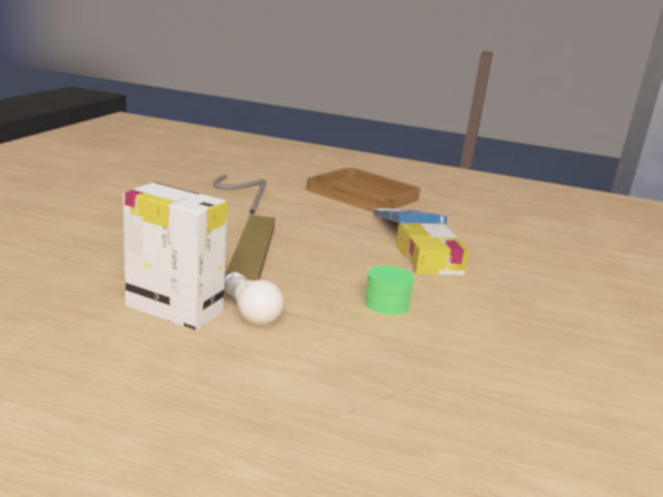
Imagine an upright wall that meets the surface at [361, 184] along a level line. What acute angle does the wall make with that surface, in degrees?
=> 88
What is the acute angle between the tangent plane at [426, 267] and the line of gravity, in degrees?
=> 0
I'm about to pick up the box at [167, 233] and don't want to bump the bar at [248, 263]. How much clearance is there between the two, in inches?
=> 1.5
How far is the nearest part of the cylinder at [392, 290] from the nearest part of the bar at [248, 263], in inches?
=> 3.3
